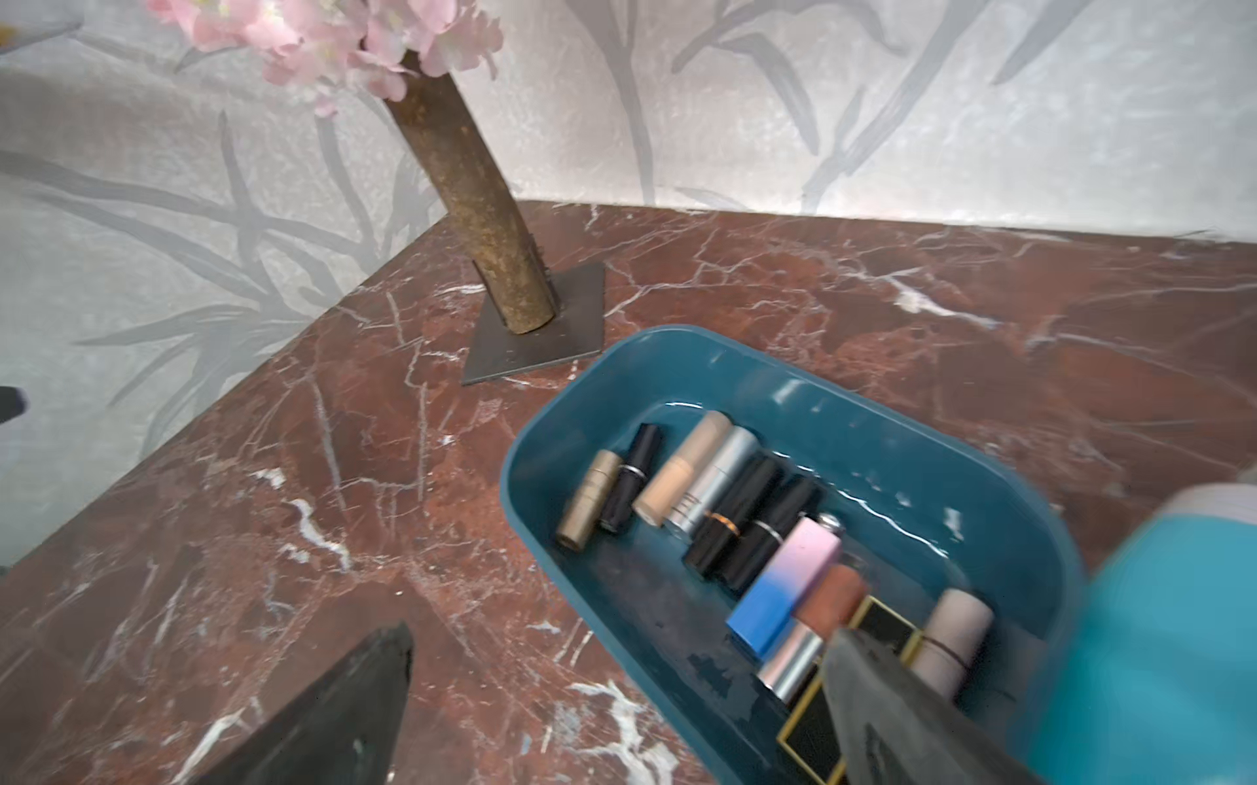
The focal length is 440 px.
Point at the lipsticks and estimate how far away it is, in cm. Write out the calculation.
Pixel: (714, 486)
Edges: (677, 527), (749, 431)
Size in the image = sqrt((749 - 677)**2 + (527 - 431)**2) = 120 px
True size ~ 7.3 cm
Depth = focal length * true size / size in the image = 440 * 7.3 / 120 = 26.8 cm
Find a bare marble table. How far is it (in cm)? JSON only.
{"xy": [272, 543], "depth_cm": 37.0}
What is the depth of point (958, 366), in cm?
29.7
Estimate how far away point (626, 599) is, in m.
0.26
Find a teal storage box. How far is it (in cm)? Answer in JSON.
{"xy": [884, 436], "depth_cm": 22.1}
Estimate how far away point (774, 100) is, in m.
0.43
